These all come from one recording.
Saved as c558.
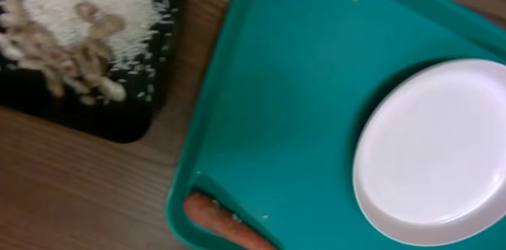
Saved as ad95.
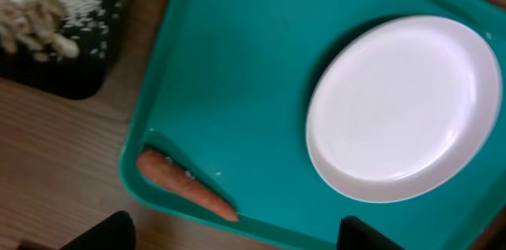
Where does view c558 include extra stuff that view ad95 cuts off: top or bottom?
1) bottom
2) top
2
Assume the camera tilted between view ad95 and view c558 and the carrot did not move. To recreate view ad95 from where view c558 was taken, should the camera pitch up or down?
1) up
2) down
2
